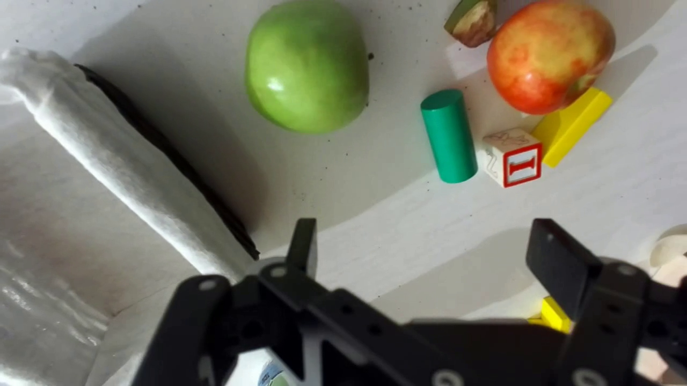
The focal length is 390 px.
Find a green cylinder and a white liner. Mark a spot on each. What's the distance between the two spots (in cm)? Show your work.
Green cylinder: at (450, 136), depth ~ 26.5 cm
White liner: at (124, 166), depth ~ 17.7 cm
Offset across the image ~ 17.2 cm
Depth offset = 26.5 - 17.7 = 8.8 cm
Total distance = sqrt(offset across the image**2 + depth offset**2) = sqrt(17.2**2 + 8.8**2) = 19.3 cm
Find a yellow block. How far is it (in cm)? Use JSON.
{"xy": [571, 128], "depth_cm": 27.9}
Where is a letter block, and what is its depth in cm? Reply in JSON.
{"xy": [512, 157], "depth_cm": 27.9}
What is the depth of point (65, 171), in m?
0.26
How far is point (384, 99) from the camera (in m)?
0.27
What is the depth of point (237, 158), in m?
0.27
